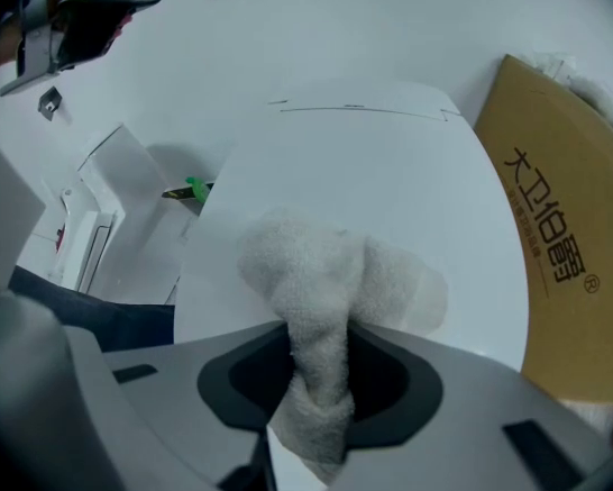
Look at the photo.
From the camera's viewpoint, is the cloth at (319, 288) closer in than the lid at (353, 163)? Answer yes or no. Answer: yes
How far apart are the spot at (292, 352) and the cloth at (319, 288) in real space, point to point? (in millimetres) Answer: 42 millimetres
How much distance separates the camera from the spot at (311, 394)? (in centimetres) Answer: 8.8 centimetres
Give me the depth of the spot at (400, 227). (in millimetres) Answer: 143 millimetres
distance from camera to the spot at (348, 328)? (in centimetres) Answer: 9.3 centimetres
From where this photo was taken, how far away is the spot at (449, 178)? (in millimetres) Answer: 151 millimetres
